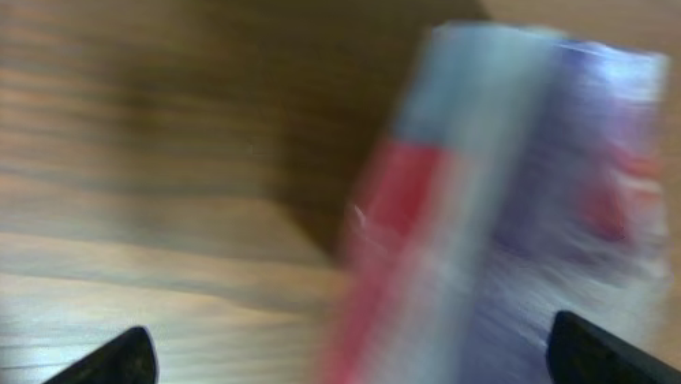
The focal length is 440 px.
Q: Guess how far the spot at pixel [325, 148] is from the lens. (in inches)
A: Depth: 7.7 inches.
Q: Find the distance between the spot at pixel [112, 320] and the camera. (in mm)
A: The camera is 161 millimeters from the spot at pixel [112, 320].
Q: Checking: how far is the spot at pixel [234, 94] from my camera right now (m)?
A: It's about 0.181 meters away.
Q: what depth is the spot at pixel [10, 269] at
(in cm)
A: 14.9 centimeters.
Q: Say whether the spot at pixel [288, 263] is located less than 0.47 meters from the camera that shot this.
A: yes
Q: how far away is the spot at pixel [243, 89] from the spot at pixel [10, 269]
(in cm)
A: About 10.6 centimeters, straight-line.
